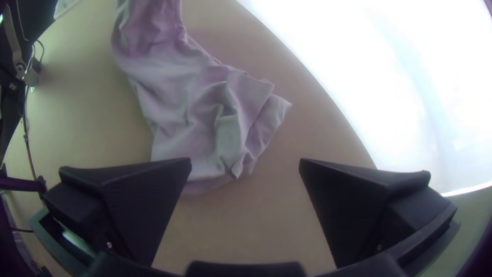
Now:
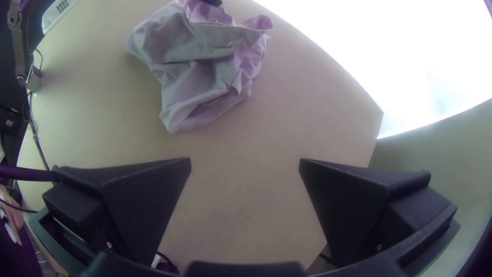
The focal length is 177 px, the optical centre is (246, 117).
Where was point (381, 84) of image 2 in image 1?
[392, 153]
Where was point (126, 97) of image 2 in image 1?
[115, 138]
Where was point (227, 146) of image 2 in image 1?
[215, 221]
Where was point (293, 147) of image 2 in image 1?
[284, 230]
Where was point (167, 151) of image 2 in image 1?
hidden
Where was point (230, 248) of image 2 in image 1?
out of view
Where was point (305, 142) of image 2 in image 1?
[298, 225]
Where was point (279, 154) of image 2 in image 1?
[267, 235]
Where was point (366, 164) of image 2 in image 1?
hidden
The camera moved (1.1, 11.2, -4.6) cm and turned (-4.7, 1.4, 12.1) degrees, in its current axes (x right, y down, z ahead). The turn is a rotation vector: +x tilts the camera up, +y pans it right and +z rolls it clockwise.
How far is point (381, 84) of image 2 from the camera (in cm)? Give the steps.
Same point in image 1: (392, 153)
Lens distortion: too large to triangulate
Depth ≈ 56.2 cm
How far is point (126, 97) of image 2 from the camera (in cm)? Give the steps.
Same point in image 1: (115, 138)
Lens distortion: too large to triangulate
Depth ≈ 31.0 cm
